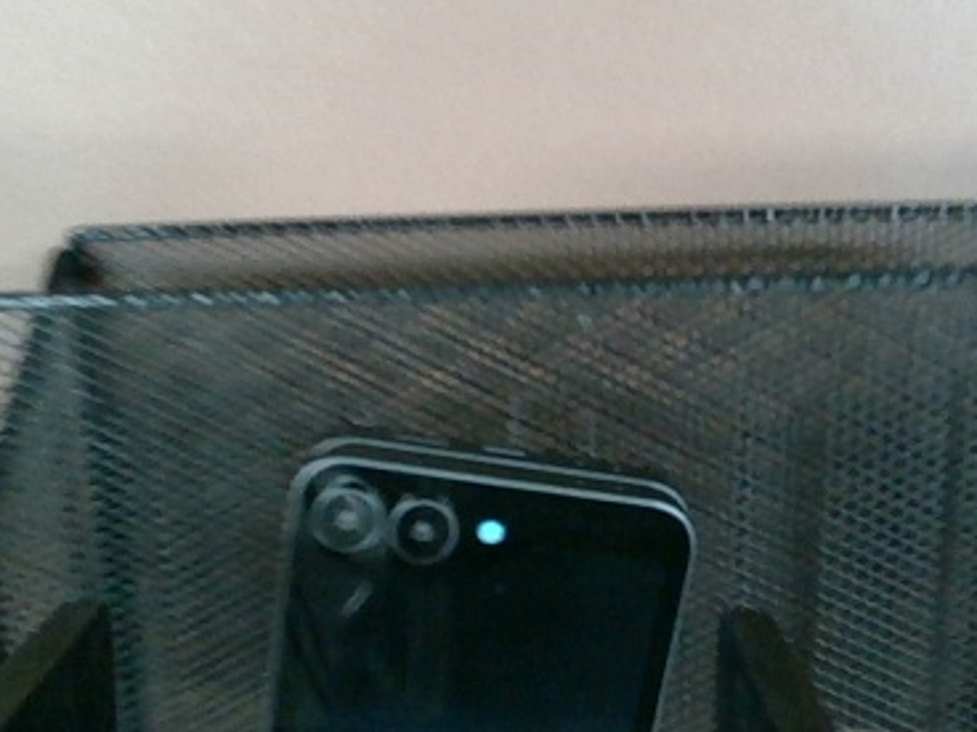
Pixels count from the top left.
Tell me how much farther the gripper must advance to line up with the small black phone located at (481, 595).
17 millimeters
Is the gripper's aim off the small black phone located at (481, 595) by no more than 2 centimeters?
yes
